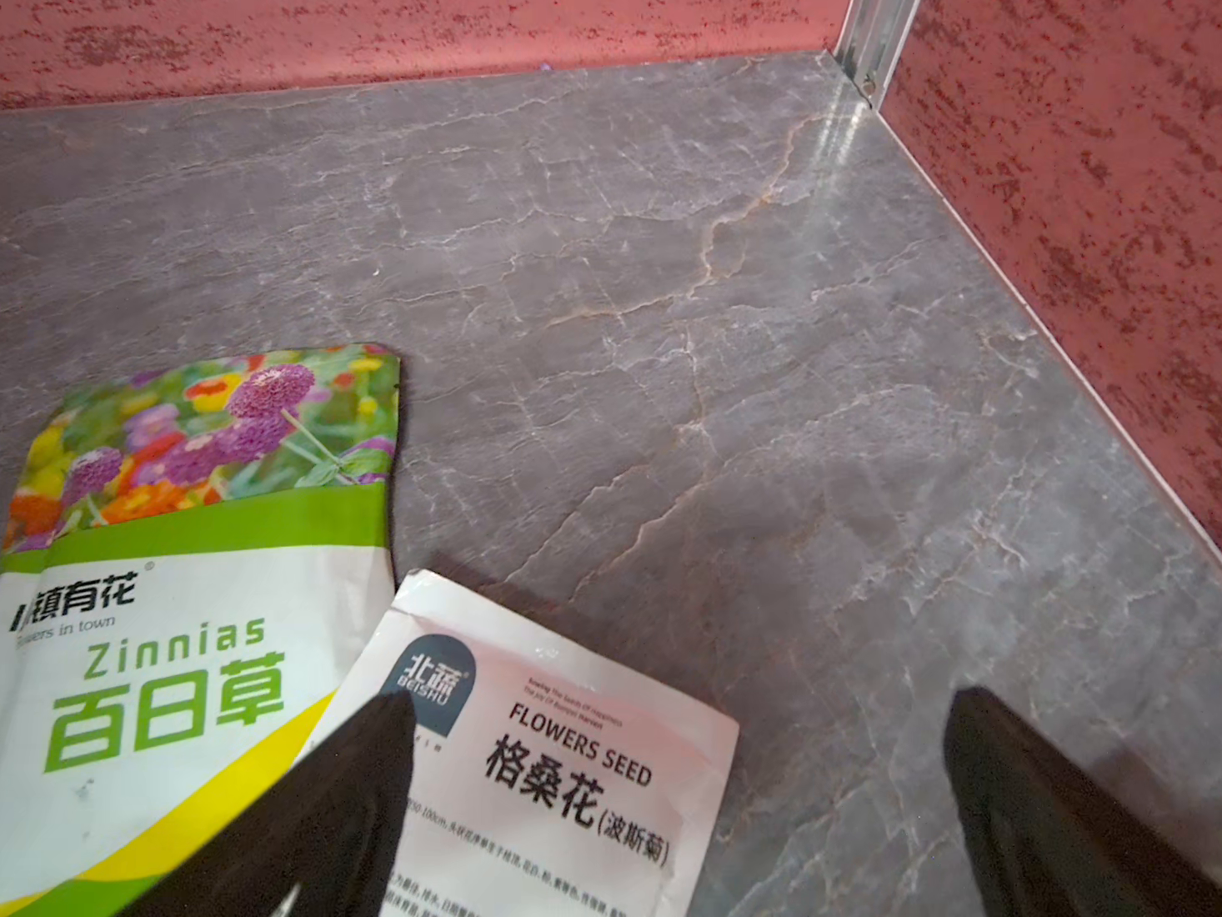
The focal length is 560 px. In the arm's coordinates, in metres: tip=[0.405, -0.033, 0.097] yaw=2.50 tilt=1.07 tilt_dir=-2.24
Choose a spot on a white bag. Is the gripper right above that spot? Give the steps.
White bag: pixel (566, 773)
Where the gripper would land: (658, 767)
Offset right in the image ≈ -0.025 m
Offset up in the image ≈ -0.001 m
Image right, in the arm's axes = (cos(yaw), sin(yaw)) = (cos(2.50), sin(2.50)) = (-0.801, 0.598)
Image up, in the arm's axes = (-sin(yaw), cos(yaw)) = (-0.598, -0.801)
Move = offset right * image right + offset up * image up = -0.025 * (-0.801, 0.598) + (-0.001) * (-0.598, -0.801) = (0.021, -0.014) m
New position = tip + move = (0.405, -0.033) + (0.021, -0.014) = (0.426, -0.047) m
Distance to move = sqrt(0.021^2 + (-0.014)^2) = 0.025 m
Lined up (within 0.02 m)? 0.025 >= 0.02, so no
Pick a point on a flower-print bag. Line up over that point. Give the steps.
Flower-print bag: pixel (166, 610)
Where the gripper would land: (658, 767)
Offset right in the image ≈ -0.149 m
Offset up in the image ≈ 0.034 m
Image right, in the arm's axes = (cos(yaw), sin(yaw)) = (cos(2.50), sin(2.50)) = (-0.801, 0.598)
Image up, in the arm's axes = (-sin(yaw), cos(yaw)) = (-0.598, -0.801)
Move = offset right * image right + offset up * image up = -0.149 * (-0.801, 0.598) + 0.034 * (-0.598, -0.801) = (0.099, -0.116) m
New position = tip + move = (0.405, -0.033) + (0.099, -0.116) = (0.504, -0.149) m
Distance to move = sqrt(0.099^2 + (-0.116)^2) = 0.153 m
Lined up before the move (within 0.02 m)? 0.153 >= 0.02, so no
